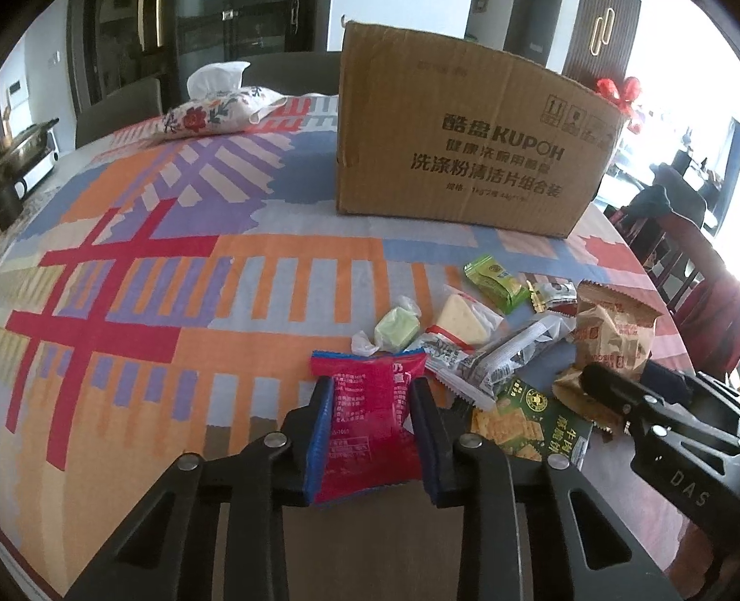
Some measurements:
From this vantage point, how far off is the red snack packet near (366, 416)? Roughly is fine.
4 inches.
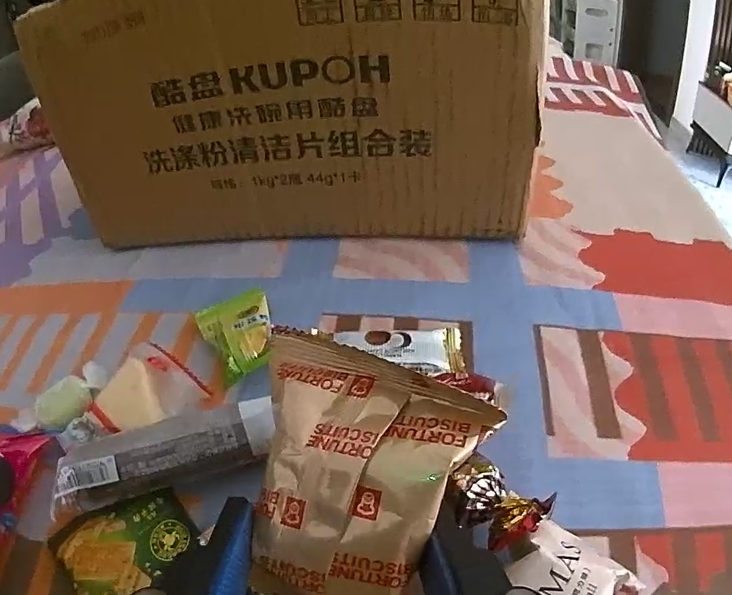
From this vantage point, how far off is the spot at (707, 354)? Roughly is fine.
7 inches.
